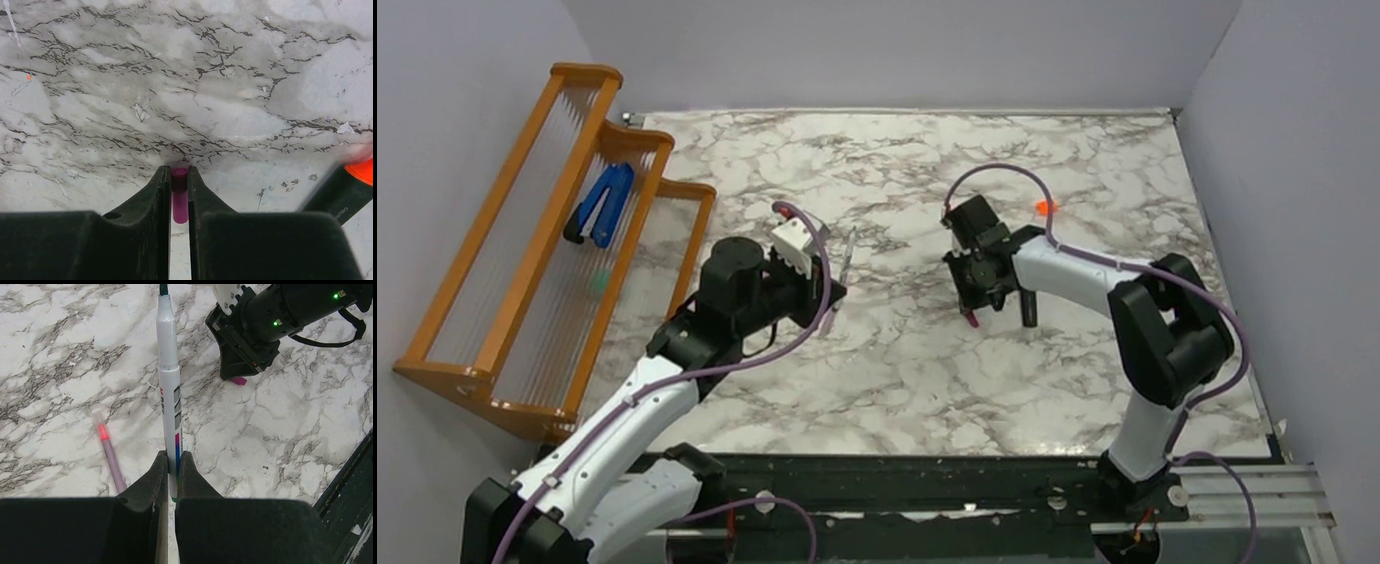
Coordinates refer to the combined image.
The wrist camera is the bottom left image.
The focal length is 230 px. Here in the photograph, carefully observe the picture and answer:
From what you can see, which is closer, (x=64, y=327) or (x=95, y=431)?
(x=95, y=431)

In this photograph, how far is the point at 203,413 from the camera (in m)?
0.362

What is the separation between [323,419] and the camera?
1.337ft

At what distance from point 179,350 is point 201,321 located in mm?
79

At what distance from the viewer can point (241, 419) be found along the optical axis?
0.373 meters

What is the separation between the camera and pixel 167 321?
9.2cm

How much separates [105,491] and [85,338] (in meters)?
0.236

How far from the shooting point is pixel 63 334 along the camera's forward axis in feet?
1.168

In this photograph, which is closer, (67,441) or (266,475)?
(67,441)

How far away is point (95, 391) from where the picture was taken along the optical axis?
337mm

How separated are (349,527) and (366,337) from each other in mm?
404

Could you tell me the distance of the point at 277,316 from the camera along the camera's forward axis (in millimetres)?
243

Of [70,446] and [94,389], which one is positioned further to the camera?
[94,389]

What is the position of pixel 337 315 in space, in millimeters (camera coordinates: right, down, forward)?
(332, -239, 506)

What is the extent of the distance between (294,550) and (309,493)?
1.260ft

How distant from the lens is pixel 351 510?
1.187ft

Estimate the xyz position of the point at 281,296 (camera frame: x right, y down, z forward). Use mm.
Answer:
(95, -128, 231)
